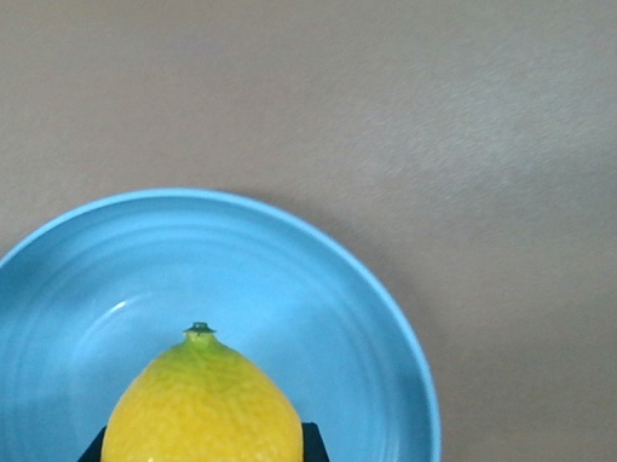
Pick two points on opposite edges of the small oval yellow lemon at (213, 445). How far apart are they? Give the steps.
Real span: about 5.3 cm
Opposite edges: (103, 445), (303, 445)
Apparent span = 303 - 103 = 200 px
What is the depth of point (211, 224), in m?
0.18
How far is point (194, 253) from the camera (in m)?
0.19
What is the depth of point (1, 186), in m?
0.20
